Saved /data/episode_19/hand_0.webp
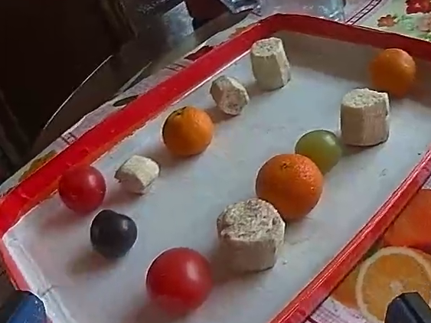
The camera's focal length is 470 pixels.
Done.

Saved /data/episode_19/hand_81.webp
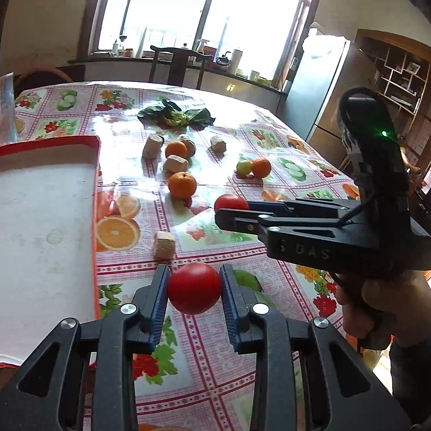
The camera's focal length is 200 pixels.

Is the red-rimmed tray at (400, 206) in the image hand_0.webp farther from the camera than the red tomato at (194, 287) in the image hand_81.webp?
yes
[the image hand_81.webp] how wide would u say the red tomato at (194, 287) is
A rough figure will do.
approx. 3 centimeters
